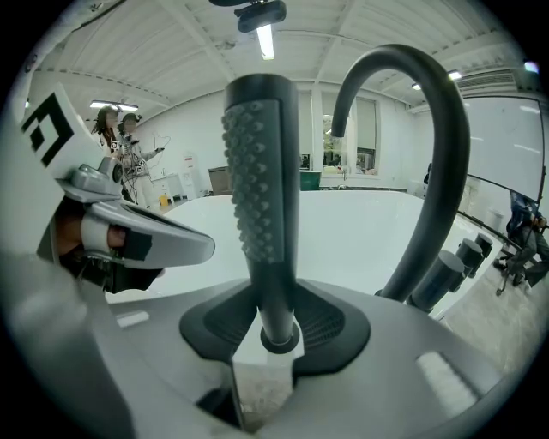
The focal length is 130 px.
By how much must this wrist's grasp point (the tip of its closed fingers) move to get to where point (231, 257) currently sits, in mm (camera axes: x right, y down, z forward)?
(-200, 127, 446)

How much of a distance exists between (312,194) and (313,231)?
215 mm

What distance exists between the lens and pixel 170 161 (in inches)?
111.30

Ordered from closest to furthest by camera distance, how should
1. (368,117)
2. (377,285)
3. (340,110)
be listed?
1. (340,110)
2. (377,285)
3. (368,117)

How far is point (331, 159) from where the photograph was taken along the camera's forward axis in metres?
3.01

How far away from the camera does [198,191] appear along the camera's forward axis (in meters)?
3.04

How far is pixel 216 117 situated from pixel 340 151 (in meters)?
3.15

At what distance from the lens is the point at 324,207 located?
2.352 ft

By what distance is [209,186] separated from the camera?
3.11 metres

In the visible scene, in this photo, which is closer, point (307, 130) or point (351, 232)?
point (351, 232)

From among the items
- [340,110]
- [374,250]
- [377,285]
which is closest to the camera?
[340,110]

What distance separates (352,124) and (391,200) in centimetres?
296.0

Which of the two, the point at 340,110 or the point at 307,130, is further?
the point at 307,130

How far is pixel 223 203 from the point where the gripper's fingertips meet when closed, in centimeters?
70.2

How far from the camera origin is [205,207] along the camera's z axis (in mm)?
713

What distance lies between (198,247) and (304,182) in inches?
97.16

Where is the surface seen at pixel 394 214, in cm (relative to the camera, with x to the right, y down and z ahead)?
(76.0, -1.9, 68.0)

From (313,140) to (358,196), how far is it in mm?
2643

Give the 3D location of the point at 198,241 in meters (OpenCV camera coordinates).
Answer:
(-0.075, 0.023, 0.113)

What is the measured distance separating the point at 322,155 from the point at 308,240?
273.9cm

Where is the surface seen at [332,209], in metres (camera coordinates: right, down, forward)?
(0.317, -0.046, 0.716)

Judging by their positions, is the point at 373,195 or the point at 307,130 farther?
the point at 307,130

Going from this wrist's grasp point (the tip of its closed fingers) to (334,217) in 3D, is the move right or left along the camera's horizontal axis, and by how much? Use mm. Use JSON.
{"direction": "right", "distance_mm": 343}

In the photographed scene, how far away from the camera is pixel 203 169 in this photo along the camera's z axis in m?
2.94

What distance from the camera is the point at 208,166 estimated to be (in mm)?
2919

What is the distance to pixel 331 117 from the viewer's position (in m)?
2.53

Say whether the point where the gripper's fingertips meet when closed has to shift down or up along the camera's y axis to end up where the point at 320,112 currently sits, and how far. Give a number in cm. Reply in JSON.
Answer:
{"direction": "up", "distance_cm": 243.8}
